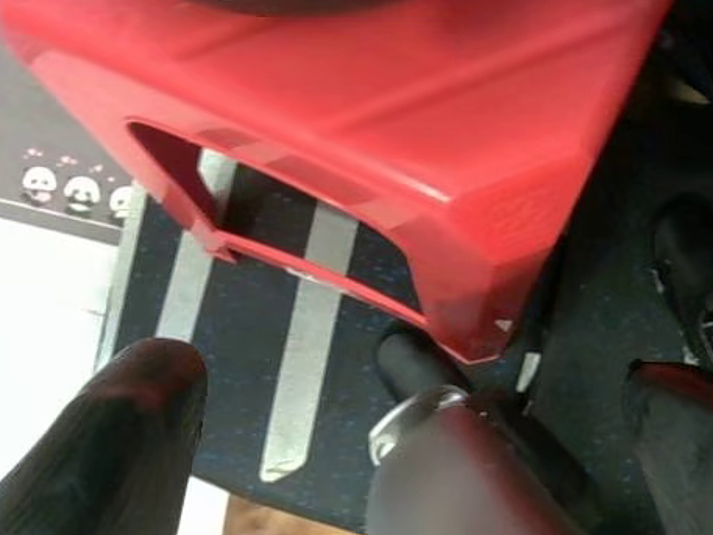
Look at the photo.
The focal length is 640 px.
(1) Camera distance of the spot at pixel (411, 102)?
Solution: 0.217 metres
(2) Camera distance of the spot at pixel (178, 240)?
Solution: 0.659 metres
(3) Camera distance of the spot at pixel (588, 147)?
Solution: 0.214 metres
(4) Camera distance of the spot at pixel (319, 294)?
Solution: 0.638 metres
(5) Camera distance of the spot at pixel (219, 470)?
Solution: 0.640 metres
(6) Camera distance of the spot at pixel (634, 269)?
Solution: 0.621 metres
